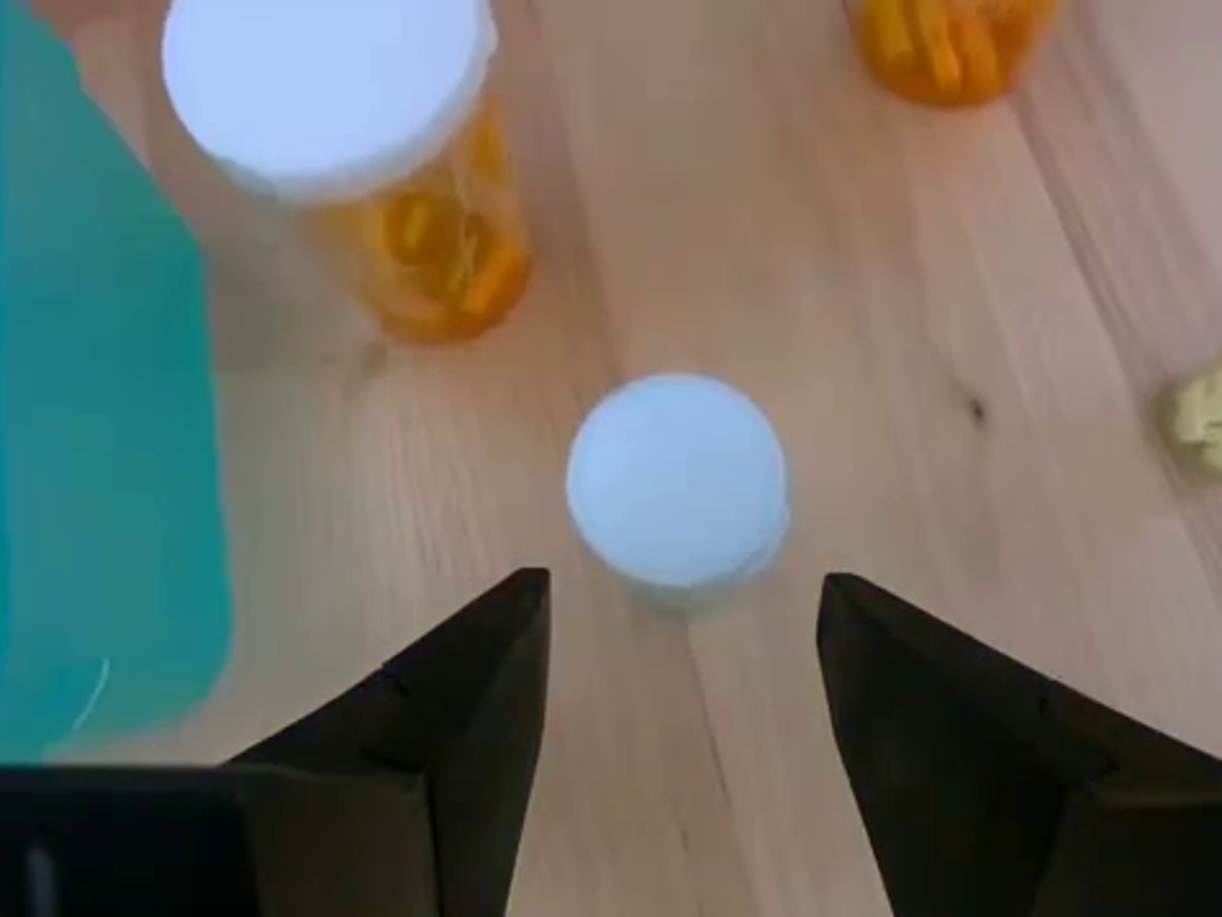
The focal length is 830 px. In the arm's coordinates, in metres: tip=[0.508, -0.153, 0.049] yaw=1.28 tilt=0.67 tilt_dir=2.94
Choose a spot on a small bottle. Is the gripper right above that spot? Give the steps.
Small bottle: at (946, 47)
Where the gripper would land: (689, 617)
Gap right in the picture ≈ 0.056 m
Gap up in the picture ≈ 0.118 m
Picture right, in the arm's axes = (cos(yaw), sin(yaw)) = (cos(1.28), sin(1.28)) = (0.287, 0.958)
Picture up, in the arm's axes = (-sin(yaw), cos(yaw)) = (-0.958, 0.287)
Move = gap right × picture right + gap up × picture up = 0.056 × (0.287, 0.958) + 0.118 × (-0.958, 0.287) = (-0.097, 0.088) m
Goal = tip + move = (0.508, -0.153) + (-0.097, 0.088) = (0.411, -0.065) m
Length of the move = √((-0.097)² + 0.088²) = 0.131 m
Lined up (within 0.02 m)? 0.131 ≥ 0.02, so no
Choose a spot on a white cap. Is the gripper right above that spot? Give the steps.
White cap: at (324, 88)
Where the gripper would land: (689, 617)
Gap right in the picture ≈ -0.047 m
Gap up in the picture ≈ 0.070 m
Picture right, in the arm's axes = (cos(yaw), sin(yaw)) = (cos(1.28), sin(1.28)) = (0.287, 0.958)
Picture up, in the arm's axes = (-sin(yaw), cos(yaw)) = (-0.958, 0.287)
Move = gap right × picture right + gap up × picture up = -0.047 × (0.287, 0.958) + 0.070 × (-0.958, 0.287) = (-0.081, -0.025) m
Goal = tip + move = (0.508, -0.153) + (-0.081, -0.025) = (0.427, -0.178) m
Length of the move = √((-0.081)² + (-0.025)²) = 0.085 m
Lined up (within 0.02 m)? 0.085 ≥ 0.02, so no
